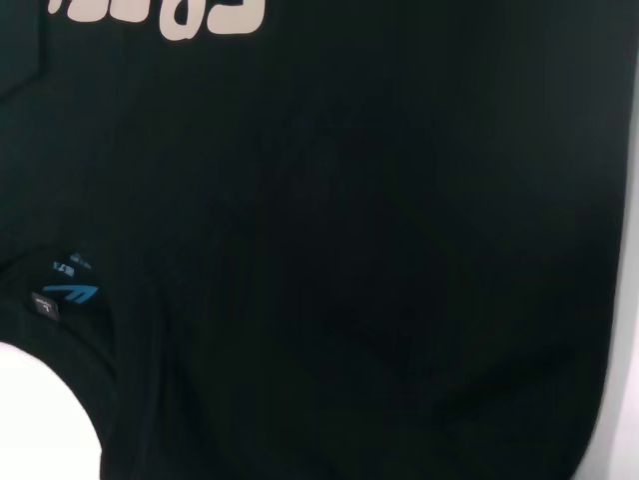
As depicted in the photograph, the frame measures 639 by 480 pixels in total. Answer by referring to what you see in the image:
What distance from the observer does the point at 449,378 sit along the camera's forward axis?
0.211 meters

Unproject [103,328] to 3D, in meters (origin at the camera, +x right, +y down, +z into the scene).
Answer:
(-0.111, 0.043, 0.305)

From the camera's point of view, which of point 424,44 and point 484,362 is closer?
point 484,362

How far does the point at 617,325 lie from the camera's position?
0.186 meters

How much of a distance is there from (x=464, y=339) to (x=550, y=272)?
36mm

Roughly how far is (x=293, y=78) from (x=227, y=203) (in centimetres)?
6.3

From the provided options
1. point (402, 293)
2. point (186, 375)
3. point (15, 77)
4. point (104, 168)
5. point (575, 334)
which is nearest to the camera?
point (575, 334)

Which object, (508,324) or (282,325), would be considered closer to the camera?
(508,324)

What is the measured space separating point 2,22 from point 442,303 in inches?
14.01

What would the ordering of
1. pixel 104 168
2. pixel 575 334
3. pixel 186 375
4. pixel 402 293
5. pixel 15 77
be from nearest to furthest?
1. pixel 575 334
2. pixel 402 293
3. pixel 186 375
4. pixel 104 168
5. pixel 15 77

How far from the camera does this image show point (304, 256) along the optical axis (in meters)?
0.249

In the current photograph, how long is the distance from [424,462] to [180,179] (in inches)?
6.69

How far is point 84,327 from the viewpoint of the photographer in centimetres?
31.1

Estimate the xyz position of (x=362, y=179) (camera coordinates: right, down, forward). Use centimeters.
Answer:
(1.5, -2.5, 23.8)

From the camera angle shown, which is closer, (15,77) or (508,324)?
(508,324)

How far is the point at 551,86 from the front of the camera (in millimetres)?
204

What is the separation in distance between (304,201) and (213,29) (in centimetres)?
10.6

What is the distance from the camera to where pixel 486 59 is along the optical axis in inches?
8.58

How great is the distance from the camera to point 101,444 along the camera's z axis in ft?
0.961

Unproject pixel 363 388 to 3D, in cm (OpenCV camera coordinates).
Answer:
(1.4, 5.5, 22.7)

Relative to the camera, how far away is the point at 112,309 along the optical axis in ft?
0.998

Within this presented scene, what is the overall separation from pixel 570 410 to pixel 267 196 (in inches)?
5.69

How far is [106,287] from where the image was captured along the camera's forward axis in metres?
0.309
